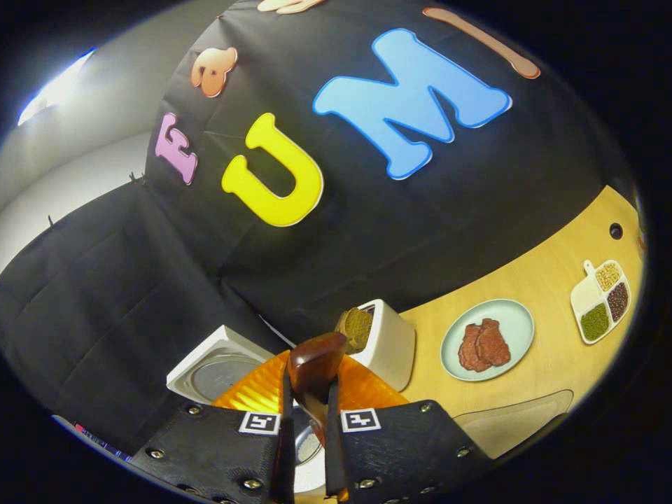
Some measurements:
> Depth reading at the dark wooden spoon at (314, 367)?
about 93mm
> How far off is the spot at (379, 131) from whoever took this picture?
about 411mm
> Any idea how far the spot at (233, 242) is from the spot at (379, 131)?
about 687mm
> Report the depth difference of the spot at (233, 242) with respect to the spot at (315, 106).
about 395mm
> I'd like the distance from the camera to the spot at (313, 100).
about 411mm
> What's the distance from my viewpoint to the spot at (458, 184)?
about 414mm
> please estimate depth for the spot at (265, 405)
about 72mm
